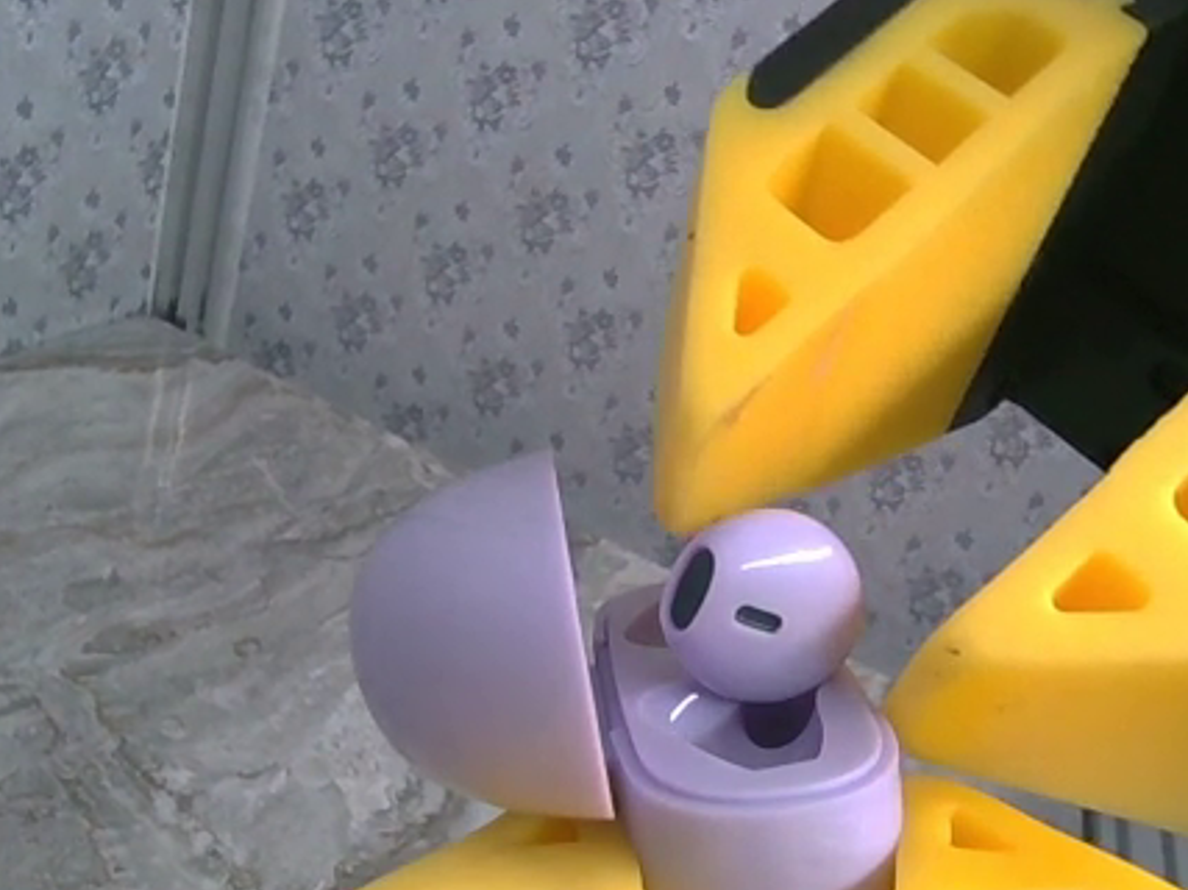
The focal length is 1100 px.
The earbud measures 0.015 meters across.
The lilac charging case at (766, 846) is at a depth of 0.071 meters.
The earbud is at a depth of 0.083 meters.
